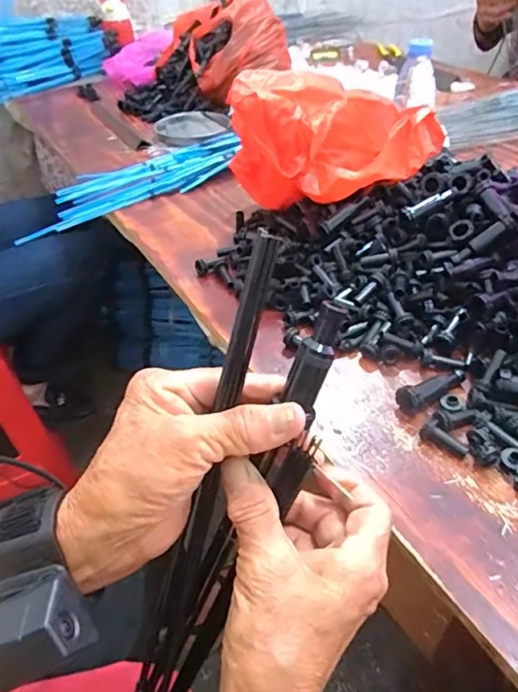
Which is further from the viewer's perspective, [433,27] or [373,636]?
[433,27]

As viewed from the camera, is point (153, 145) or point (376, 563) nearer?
point (376, 563)

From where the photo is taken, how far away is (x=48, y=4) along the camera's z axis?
1340 mm

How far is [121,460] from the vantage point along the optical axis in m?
0.24

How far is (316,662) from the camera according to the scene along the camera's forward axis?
8.98 inches

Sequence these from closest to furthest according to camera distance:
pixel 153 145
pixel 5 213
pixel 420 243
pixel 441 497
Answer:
pixel 441 497, pixel 420 243, pixel 153 145, pixel 5 213

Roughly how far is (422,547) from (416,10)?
186.0 cm

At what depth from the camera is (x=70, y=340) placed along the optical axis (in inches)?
42.53

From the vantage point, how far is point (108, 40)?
1.33 m

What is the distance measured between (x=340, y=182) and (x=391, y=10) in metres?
1.65

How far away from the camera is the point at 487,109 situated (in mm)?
900

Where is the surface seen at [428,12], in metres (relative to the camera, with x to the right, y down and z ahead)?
(0.550, -1.080, 1.736)

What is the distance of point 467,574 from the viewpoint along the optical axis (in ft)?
1.09

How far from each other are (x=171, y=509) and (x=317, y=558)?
7.6 cm

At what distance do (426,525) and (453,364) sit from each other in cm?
16.1

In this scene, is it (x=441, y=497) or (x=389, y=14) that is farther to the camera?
(x=389, y=14)

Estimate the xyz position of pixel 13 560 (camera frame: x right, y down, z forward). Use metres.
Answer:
(-0.115, 0.100, 0.241)

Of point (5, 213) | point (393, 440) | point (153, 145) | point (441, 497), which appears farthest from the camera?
point (5, 213)

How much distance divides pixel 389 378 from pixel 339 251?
0.16 metres

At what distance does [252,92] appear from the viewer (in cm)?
53.2

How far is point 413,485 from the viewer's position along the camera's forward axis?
386 mm

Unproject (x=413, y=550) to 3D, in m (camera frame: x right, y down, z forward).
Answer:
(0.104, 0.138, 0.347)

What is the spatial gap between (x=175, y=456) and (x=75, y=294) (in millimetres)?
825
